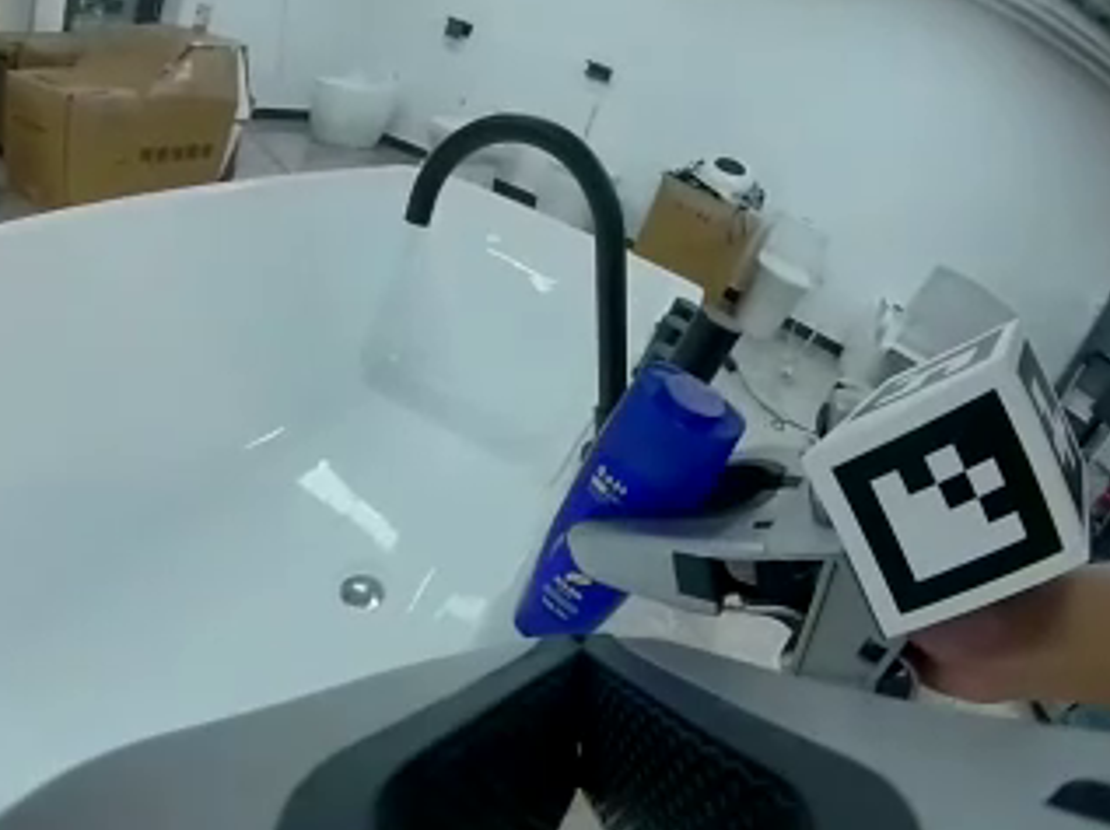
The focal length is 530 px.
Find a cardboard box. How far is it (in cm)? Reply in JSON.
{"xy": [705, 239], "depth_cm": 283.7}
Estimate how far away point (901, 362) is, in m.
2.461
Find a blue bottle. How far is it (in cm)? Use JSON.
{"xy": [667, 439], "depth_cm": 21.8}
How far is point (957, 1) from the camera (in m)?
2.495
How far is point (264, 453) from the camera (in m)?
0.916
